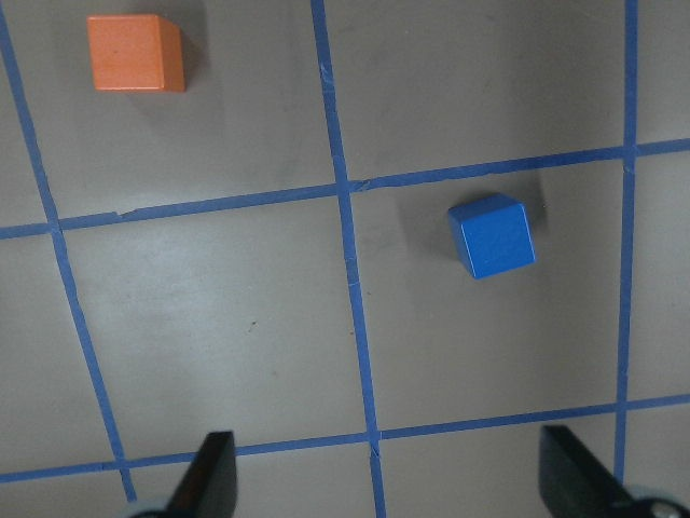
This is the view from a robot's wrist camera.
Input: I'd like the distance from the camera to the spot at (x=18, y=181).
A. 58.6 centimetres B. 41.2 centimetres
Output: B
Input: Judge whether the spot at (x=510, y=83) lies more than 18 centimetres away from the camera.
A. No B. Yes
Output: B
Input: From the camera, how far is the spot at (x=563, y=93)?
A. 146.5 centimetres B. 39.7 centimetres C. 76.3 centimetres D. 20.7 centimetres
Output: B
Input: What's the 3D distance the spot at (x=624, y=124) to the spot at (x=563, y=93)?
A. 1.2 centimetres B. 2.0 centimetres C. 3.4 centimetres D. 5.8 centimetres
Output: D
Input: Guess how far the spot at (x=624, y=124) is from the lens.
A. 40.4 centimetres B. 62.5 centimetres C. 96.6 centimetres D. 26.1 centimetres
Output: A
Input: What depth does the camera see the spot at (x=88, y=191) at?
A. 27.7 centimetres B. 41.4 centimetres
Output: B
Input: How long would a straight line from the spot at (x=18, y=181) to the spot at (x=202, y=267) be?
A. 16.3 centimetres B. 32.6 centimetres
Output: A
